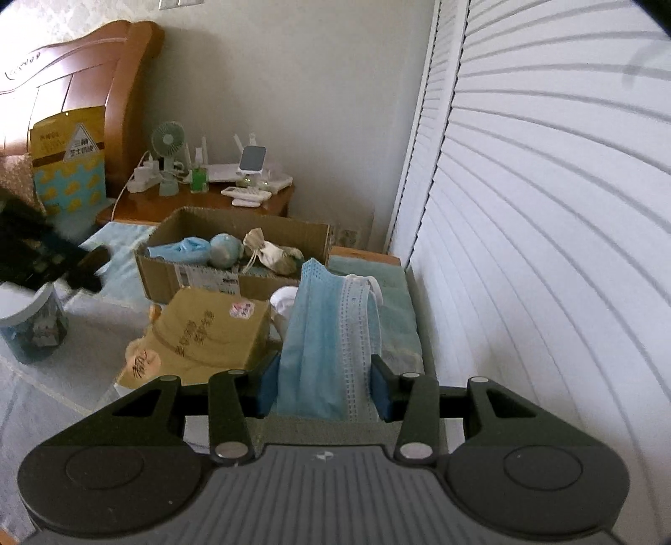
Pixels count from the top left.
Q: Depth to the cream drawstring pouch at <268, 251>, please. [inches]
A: Approximately 15.2 in.
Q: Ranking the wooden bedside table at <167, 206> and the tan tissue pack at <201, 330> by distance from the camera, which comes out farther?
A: Probably the wooden bedside table.
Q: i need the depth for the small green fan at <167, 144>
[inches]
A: The small green fan at <167, 144> sits about 28.4 in away.
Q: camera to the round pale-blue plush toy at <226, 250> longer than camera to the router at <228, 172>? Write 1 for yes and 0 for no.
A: 0
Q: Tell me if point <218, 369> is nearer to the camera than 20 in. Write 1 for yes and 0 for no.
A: 1
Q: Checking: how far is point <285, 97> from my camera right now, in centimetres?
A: Close to 83.1 cm.
